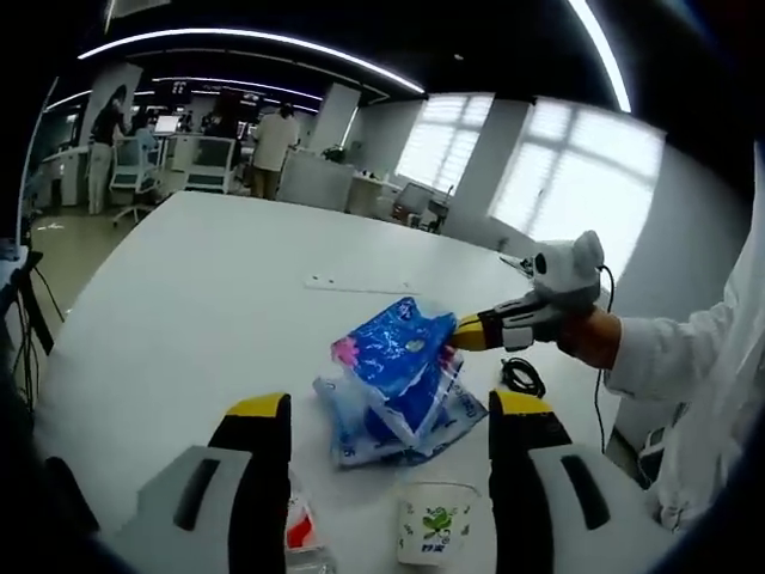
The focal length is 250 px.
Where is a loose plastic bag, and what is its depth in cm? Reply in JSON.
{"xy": [407, 431], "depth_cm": 16.8}
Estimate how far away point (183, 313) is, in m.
0.27
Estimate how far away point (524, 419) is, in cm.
7.5
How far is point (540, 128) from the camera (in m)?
2.15
